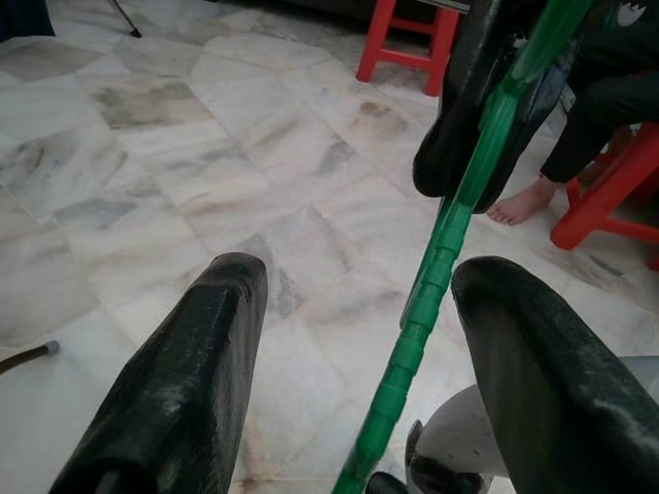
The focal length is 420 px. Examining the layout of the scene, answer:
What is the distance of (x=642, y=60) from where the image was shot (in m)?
1.030

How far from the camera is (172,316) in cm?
6.8

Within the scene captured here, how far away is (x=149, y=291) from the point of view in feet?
3.172

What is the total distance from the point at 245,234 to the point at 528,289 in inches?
41.68

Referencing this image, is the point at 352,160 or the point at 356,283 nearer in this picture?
the point at 356,283

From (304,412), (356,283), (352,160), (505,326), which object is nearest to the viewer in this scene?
(505,326)

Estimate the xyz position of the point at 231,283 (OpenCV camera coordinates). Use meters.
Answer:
(-0.019, 0.007, 0.076)

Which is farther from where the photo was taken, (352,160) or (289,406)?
(352,160)

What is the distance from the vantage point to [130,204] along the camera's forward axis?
1.115 metres

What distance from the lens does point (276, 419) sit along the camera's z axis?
83.3 centimetres

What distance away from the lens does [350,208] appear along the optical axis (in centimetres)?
120.3

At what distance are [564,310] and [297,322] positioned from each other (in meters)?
0.918

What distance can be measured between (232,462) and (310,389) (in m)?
0.845

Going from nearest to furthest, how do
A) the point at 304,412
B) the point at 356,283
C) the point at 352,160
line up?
1. the point at 304,412
2. the point at 356,283
3. the point at 352,160

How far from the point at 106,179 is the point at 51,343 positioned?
0.491 m

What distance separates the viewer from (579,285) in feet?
3.725

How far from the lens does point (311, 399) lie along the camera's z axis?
86.5 cm

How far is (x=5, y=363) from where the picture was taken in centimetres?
76.7

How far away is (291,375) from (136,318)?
372mm

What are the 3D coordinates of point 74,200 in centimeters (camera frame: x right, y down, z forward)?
(-68.9, -12.4, 110.0)

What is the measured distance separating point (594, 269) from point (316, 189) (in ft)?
2.729

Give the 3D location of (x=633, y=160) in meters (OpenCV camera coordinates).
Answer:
(0.744, -0.215, 1.019)
